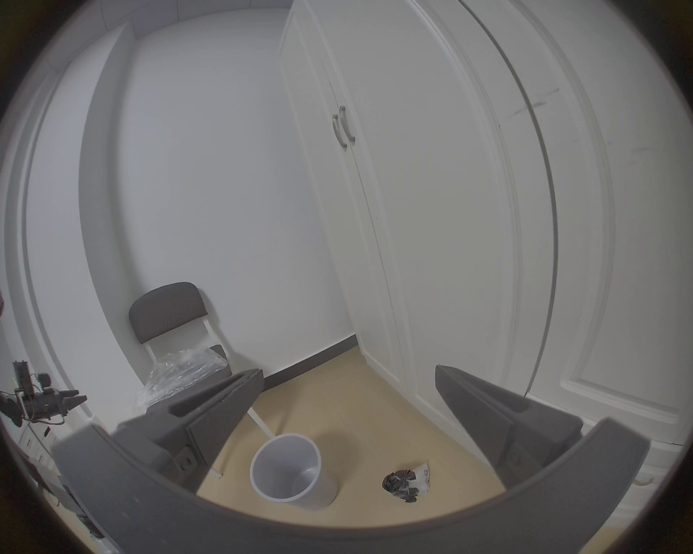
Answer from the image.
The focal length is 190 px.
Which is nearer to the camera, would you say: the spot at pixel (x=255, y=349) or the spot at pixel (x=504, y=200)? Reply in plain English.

The spot at pixel (x=504, y=200) is closer to the camera.

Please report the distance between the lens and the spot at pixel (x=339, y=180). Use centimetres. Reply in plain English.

55.9 cm, roughly.

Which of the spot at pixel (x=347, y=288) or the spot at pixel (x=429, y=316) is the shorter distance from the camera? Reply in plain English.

The spot at pixel (x=429, y=316) sits closer.

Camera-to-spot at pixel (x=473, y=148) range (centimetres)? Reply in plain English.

The spot at pixel (x=473, y=148) sits about 20.0 cm away.

